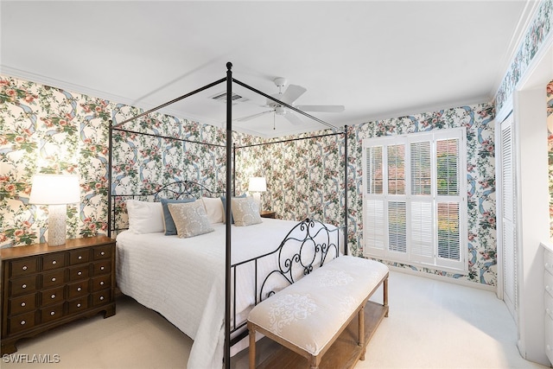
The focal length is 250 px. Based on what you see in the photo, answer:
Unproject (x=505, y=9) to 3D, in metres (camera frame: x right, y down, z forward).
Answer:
(1.53, -1.17, 1.68)

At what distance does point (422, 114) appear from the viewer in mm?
3766

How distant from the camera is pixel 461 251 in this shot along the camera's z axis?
347 cm

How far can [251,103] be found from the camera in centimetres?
345

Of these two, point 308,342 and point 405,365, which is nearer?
point 308,342

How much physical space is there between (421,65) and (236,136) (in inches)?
130

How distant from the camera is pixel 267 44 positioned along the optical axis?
80.6 inches

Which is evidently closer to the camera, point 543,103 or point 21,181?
point 543,103

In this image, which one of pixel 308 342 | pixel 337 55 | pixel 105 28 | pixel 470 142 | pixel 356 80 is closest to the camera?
pixel 308 342

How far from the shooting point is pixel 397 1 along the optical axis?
159 cm

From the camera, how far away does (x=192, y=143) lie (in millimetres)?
4043

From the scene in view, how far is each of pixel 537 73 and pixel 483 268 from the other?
2576mm

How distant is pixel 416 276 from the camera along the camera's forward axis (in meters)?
3.75

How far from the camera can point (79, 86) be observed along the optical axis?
9.27 ft

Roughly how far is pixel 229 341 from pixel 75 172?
102 inches

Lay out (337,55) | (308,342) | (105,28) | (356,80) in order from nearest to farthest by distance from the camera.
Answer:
1. (308,342)
2. (105,28)
3. (337,55)
4. (356,80)

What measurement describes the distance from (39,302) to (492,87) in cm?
518

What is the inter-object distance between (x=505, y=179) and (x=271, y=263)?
2.83 metres

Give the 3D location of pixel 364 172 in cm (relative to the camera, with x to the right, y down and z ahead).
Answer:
(148, -20, 423)

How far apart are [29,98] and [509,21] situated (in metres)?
4.29

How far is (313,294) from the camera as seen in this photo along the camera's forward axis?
6.15 feet

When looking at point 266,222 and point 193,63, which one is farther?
point 266,222

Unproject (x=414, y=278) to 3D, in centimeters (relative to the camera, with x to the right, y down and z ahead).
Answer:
(202, 138, 367)
